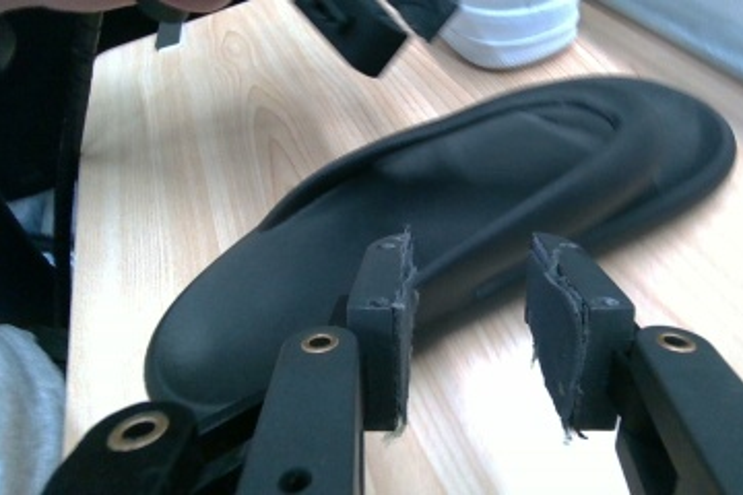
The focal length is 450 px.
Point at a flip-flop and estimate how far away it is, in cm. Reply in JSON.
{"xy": [578, 159], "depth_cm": 17.1}
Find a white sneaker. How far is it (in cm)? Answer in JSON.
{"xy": [504, 34], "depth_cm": 27.3}
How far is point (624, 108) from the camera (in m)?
0.18
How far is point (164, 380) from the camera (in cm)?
17.1
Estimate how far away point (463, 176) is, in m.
0.20
